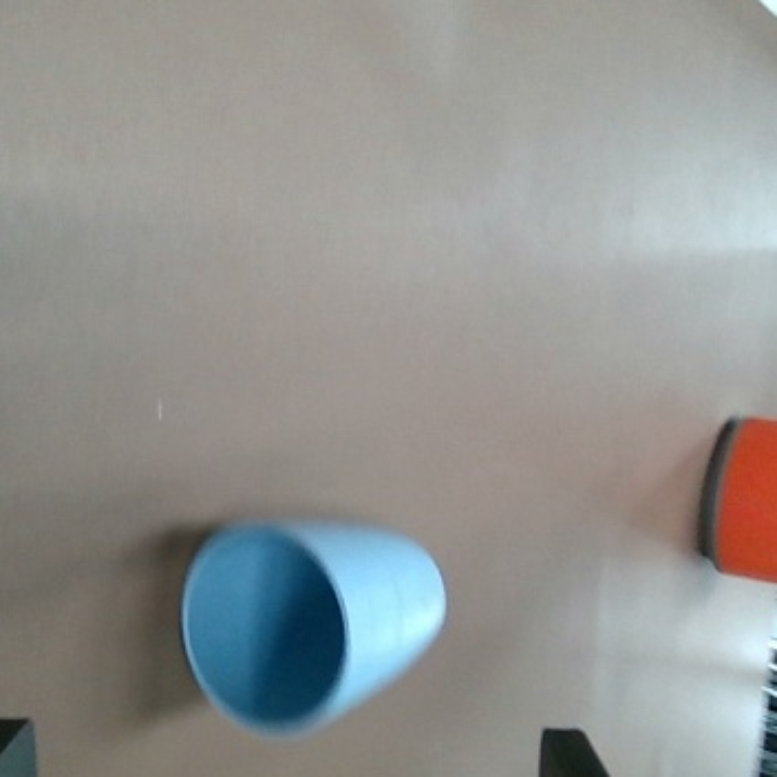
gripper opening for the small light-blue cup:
8 cm
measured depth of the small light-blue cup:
37 cm
